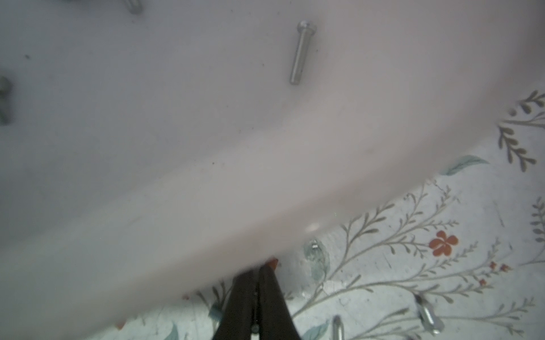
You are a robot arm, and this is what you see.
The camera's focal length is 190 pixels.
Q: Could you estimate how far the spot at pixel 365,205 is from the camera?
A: About 9 centimetres from the camera.
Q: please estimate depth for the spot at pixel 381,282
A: I'd estimate 9 centimetres.
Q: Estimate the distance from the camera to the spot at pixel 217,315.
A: Somewhere near 9 centimetres.
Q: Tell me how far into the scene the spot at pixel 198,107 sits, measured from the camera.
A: I'd say 9 centimetres.
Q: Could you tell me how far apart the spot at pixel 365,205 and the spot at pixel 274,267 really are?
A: Around 5 centimetres.
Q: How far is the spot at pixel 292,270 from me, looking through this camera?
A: It's 9 centimetres away.
